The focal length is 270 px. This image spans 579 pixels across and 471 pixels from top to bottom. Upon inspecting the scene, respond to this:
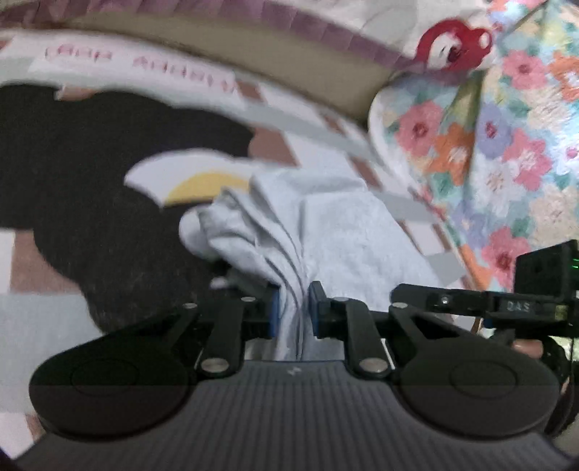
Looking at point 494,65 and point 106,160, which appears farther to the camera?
point 494,65

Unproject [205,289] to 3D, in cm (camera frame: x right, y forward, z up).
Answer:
(-5.2, 15.6, -3.7)

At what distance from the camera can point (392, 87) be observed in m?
0.540

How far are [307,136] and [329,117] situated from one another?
16.4cm

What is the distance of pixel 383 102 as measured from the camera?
0.556m

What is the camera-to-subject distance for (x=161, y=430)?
0.038 meters

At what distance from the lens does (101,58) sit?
0.212 metres

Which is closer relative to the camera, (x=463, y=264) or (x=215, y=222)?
(x=215, y=222)

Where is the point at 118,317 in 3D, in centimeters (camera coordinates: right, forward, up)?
(-8.9, 11.3, -4.6)

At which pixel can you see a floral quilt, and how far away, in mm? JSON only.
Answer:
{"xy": [488, 137], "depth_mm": 548}

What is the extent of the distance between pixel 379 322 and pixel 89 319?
0.134m

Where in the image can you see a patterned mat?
(54, 152)

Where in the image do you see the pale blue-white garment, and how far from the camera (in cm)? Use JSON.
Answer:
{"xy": [325, 232], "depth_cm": 17.4}

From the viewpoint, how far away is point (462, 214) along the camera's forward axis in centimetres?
59.5

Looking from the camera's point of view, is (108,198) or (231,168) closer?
(108,198)

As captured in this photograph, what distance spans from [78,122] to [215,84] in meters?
0.211

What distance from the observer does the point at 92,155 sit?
0.152m

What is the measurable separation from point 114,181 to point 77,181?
28 millimetres

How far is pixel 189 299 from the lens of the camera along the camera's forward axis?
0.146 m

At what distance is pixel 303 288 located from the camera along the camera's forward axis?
0.469ft
